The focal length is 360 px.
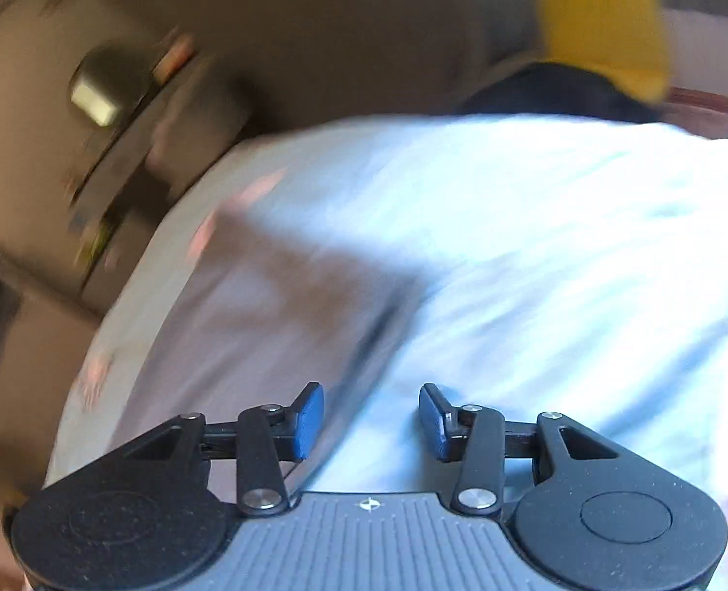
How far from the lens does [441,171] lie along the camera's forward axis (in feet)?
0.776

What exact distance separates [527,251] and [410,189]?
0.345 feet

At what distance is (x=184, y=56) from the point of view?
1.288 meters

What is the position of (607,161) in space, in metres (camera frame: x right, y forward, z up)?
(0.138, 0.166, 0.078)

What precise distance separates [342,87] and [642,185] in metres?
1.163

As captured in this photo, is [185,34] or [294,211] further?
[185,34]

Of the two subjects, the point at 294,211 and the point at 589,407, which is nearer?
the point at 589,407

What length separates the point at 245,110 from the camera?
1.289 meters

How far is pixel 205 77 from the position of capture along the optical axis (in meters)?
1.070

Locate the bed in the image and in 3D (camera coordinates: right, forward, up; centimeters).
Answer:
[561,249], at (9.2, 15.3, 2.2)

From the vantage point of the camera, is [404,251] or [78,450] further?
[78,450]

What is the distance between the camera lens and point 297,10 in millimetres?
834

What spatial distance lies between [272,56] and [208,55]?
16.31 inches

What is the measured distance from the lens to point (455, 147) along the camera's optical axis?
0.801 ft

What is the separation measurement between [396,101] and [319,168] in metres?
0.855

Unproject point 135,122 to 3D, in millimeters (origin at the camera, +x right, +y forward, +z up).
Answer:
(-936, 1168, 720)

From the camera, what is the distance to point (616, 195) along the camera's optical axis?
0.494ft

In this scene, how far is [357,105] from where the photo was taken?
1.145m
